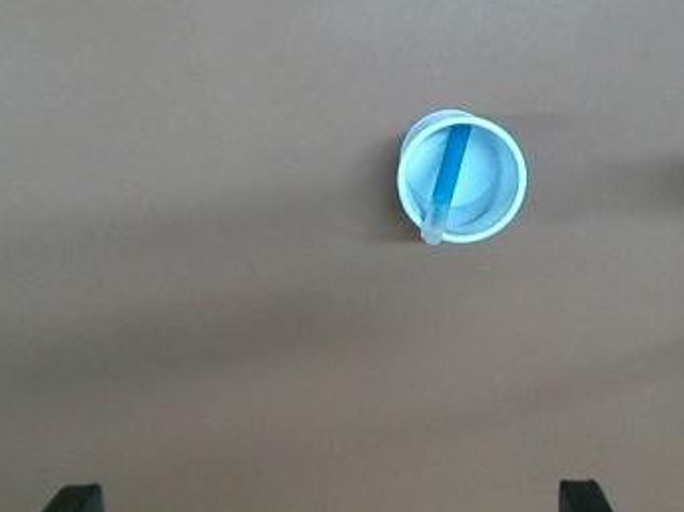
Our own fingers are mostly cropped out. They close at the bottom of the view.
For alignment with the blue marker at [455, 142], what lateral step should the arm take?
=> right by 2.7 inches
vertical gripper-frame offset to the blue marker at [455, 142]?
=> up by 2.6 inches
How far does the arm still need to advance before the fingertips are even with the blue marker at [455, 142]?
=> about 16.7 inches
